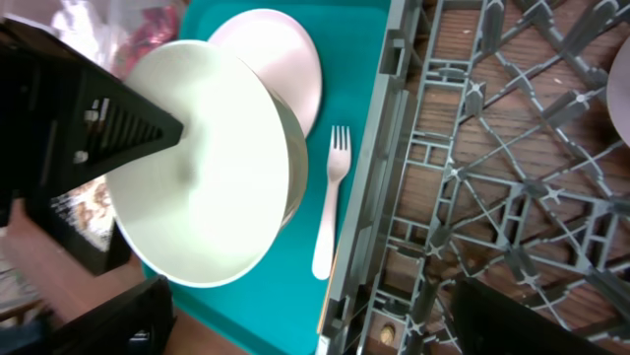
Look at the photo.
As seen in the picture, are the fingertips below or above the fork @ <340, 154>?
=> below
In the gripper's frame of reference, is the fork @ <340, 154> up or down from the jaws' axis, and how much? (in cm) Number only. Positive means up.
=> -4.2
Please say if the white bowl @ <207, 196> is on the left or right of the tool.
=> left
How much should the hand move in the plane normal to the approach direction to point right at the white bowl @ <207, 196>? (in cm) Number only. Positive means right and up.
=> [-7.0, -2.8]
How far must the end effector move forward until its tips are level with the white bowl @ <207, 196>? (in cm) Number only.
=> 11.3
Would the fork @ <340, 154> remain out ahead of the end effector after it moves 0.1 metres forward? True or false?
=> true
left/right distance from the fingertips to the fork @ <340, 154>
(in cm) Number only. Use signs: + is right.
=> 2.6
